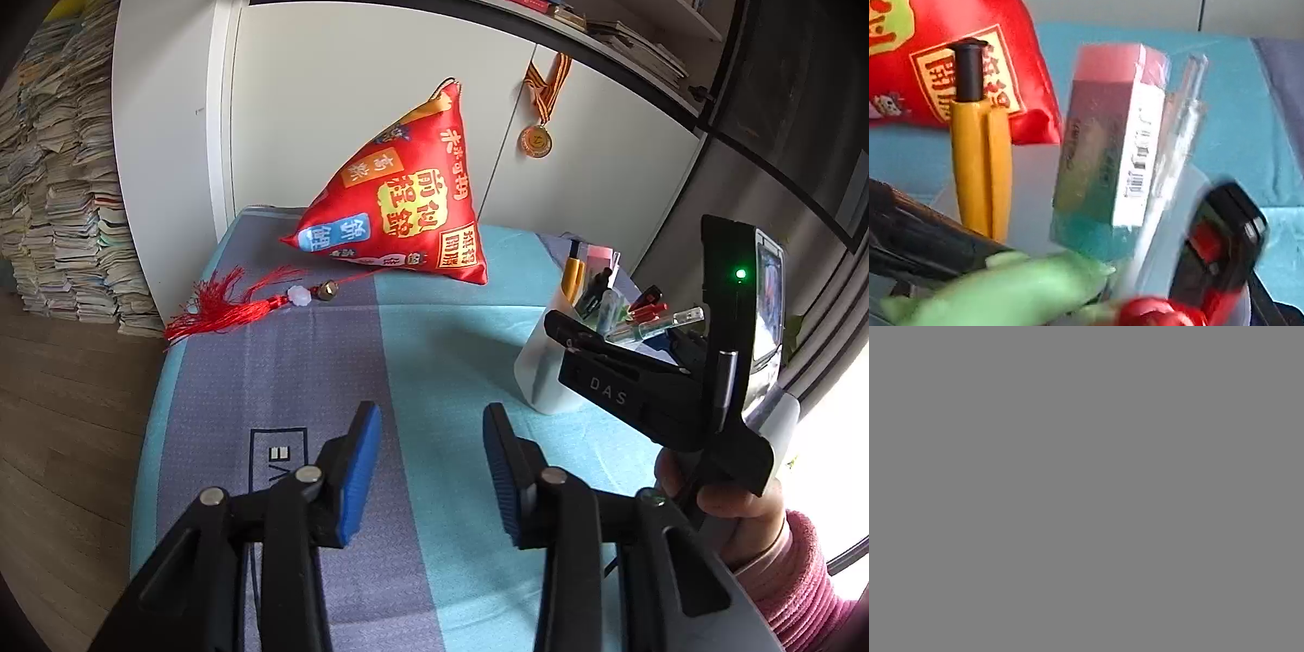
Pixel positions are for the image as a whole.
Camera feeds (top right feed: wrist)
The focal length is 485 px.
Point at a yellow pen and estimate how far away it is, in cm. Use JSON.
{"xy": [979, 164], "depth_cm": 10.6}
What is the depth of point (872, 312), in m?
0.074
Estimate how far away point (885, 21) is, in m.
0.202
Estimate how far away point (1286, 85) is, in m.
0.304
